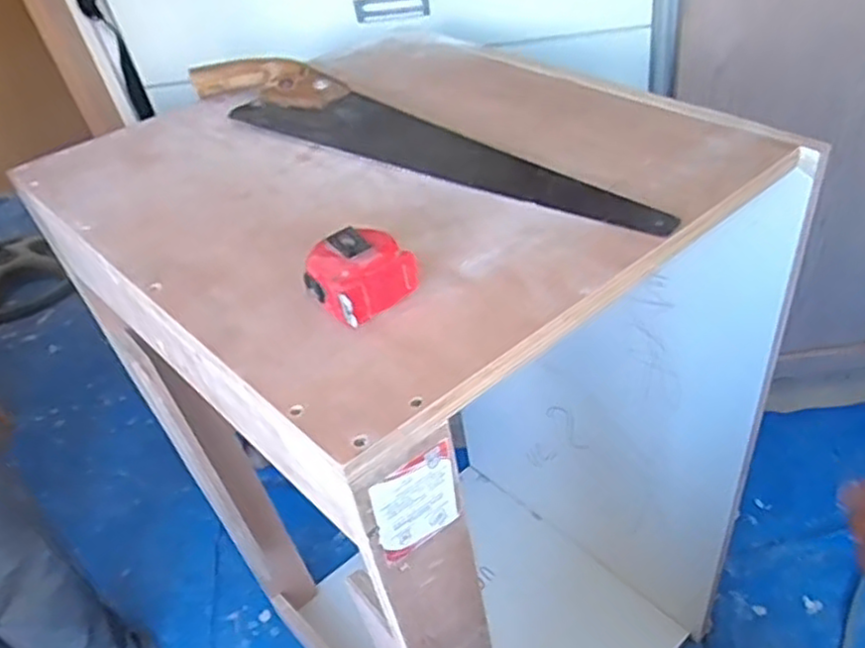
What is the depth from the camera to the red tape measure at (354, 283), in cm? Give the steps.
Edge pixels: (324, 307), (409, 251)
Real span across the view ≈ 6.9 cm
Span in pixels = √((409 - 324)² + (307 - 251)²) = 102 px
Focal length ≈ 700 px
Depth = focal length · real span / span in pixels = 700 · 6.9 / 102 = 47.4 cm
